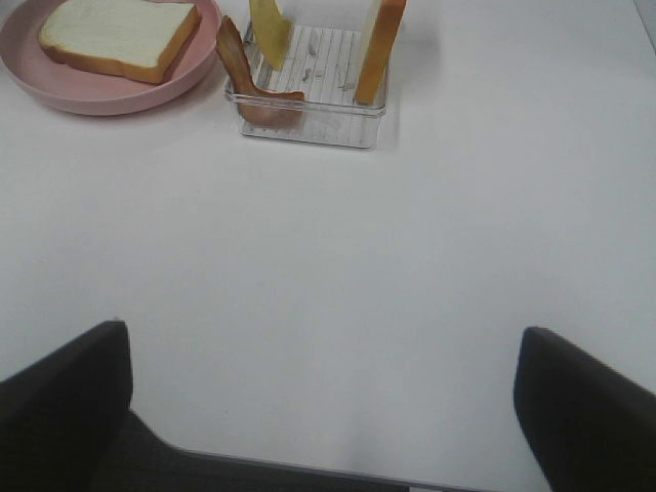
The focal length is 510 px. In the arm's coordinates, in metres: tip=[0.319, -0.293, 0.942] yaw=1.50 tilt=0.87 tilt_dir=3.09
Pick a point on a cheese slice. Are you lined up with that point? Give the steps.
Cheese slice: pixel (372, 60)
Where the gripper would land if lowered straight down: (328, 454)
Error right in the image: about 0.041 m
Error up in the image: about 0.305 m
Image right, in the arm's axes = (cos(yaw), sin(yaw)) = (cos(1.50), sin(1.50)) = (0.071, 0.997)
Image up, in the arm's axes = (-sin(yaw), cos(yaw)) = (-0.997, 0.071)
Move = error right * image right + error up * image up = 0.041 * (0.071, 0.997) + 0.305 * (-0.997, 0.071) = (-0.301, 0.063) m
New position = tip + move = (0.319, -0.293) + (-0.301, 0.063) = (0.018, -0.230) m
Length of the move = sqrt((-0.301)^2 + 0.063^2) = 0.308 m
Lined up (within 0.02 m)? 0.308 >= 0.02, so no
